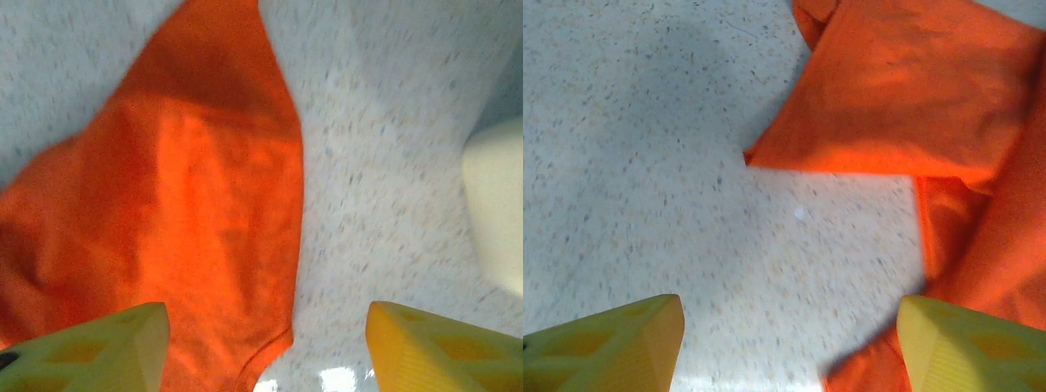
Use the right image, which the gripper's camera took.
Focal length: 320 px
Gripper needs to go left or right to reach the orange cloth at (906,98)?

The orange cloth at (906,98) is positioned to the gripper's right.

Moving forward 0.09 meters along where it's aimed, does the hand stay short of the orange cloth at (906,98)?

Yes.

